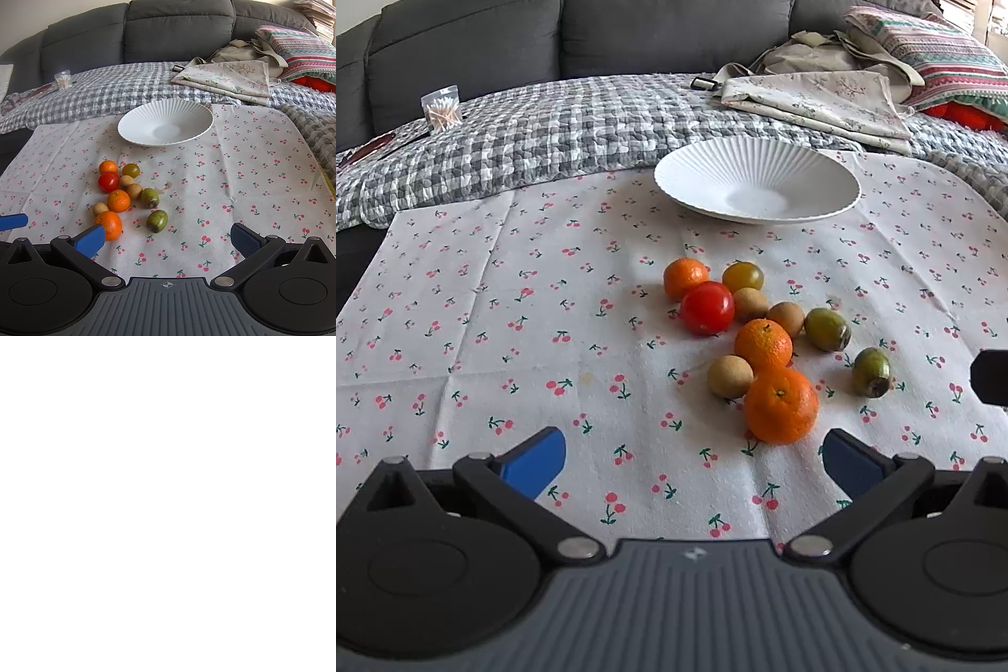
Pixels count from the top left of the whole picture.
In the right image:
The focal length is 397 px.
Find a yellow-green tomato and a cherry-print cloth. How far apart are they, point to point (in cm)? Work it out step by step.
Yellow-green tomato: pixel (743, 277), depth ≈ 29.8 cm
Cherry-print cloth: pixel (539, 310), depth ≈ 30.5 cm
Difference across the image ≈ 16.5 cm
Depth difference = 30.5 - 29.8 = 0.7 cm
Distance = sqrt(difference across the image^2 + depth difference^2) = sqrt(16.5^2 + 0.7^2) = 16.5 cm
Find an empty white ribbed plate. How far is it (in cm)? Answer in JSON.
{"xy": [756, 180], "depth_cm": 43.8}
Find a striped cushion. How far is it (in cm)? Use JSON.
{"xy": [949, 55], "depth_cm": 52.3}
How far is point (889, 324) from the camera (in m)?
0.283
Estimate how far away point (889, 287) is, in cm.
31.9
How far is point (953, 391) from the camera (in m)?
0.239
